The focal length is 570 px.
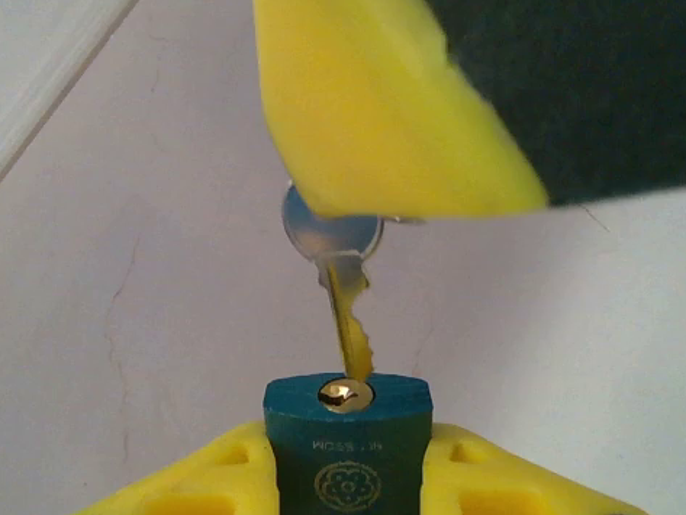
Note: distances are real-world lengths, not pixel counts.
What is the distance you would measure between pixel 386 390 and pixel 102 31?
1.873ft

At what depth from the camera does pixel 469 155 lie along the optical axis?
1.50 inches

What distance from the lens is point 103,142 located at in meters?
0.46

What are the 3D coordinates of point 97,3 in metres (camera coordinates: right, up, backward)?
(-0.235, 0.244, -0.540)

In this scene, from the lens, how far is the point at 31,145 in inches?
19.98

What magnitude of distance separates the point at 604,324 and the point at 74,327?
0.31 m

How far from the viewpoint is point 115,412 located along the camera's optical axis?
1.047ft

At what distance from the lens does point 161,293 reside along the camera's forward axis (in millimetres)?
348

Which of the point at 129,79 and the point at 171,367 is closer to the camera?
the point at 171,367

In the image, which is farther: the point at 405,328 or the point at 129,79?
the point at 129,79

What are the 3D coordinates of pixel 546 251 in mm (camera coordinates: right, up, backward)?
(90, 3, -252)

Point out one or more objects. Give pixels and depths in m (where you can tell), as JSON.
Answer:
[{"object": "small teal padlock", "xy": [347, 460], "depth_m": 0.083}, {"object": "brass-bladed key", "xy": [347, 302]}]

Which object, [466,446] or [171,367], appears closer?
[466,446]

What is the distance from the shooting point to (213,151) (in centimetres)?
38.9

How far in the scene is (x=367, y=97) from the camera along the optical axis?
0.142 feet

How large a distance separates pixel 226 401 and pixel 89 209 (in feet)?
0.71

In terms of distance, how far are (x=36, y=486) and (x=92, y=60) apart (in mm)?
388

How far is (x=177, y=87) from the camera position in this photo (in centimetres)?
44.7
